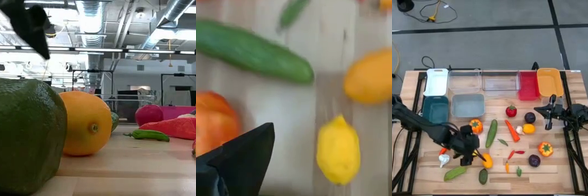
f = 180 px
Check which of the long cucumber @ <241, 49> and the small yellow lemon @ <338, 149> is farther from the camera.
the long cucumber
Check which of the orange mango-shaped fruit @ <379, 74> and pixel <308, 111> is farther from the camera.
pixel <308, 111>
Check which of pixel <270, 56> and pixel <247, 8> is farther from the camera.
pixel <247, 8>
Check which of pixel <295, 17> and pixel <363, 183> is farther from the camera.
pixel <295, 17>
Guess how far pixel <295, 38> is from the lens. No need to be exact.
roughly 238 millimetres
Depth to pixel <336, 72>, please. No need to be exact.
roughly 225 millimetres
